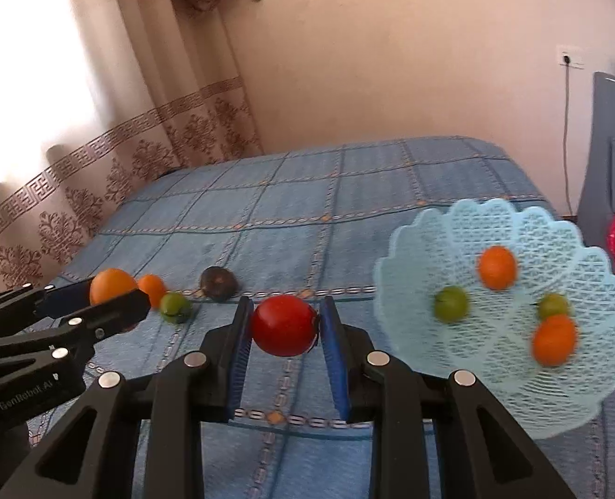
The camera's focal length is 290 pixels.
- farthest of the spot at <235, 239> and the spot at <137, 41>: spot at <137, 41>
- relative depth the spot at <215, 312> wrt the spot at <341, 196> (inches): -4.9
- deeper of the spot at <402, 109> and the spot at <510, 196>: spot at <402, 109>
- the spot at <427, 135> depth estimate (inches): 42.6
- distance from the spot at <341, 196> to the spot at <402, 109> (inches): 34.5
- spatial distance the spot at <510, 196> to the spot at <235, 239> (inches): 15.2
